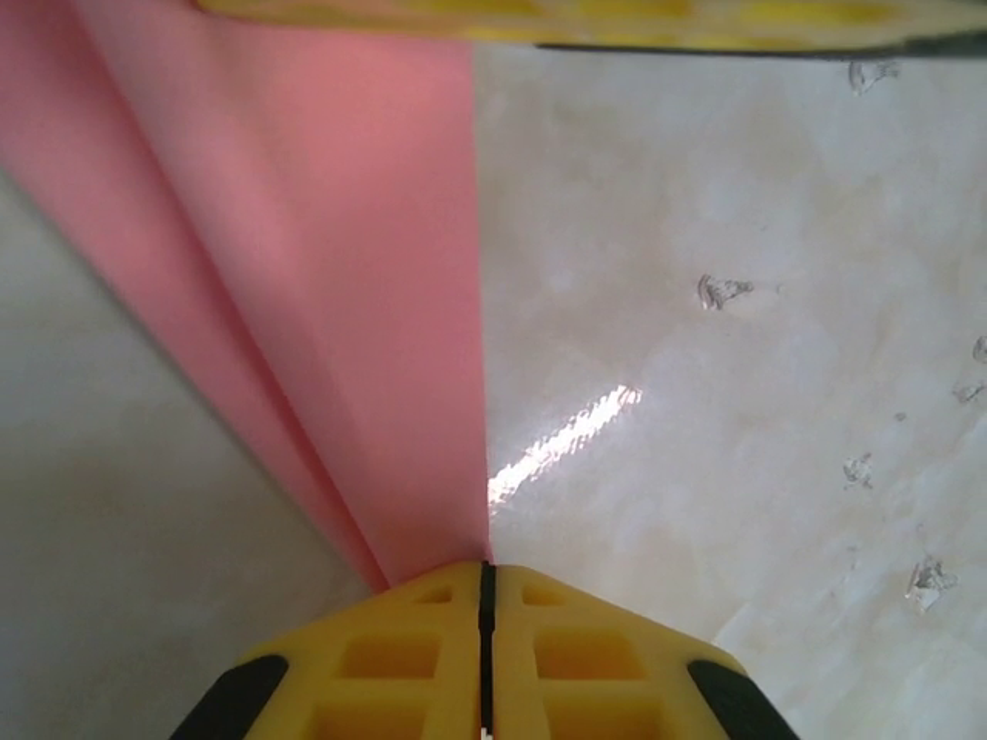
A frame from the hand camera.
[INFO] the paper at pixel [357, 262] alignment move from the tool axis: left: 0.7 inches, then up: 1.9 inches
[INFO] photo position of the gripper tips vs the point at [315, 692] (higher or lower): higher
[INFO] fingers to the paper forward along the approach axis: 0.4 inches
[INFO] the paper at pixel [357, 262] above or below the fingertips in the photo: above
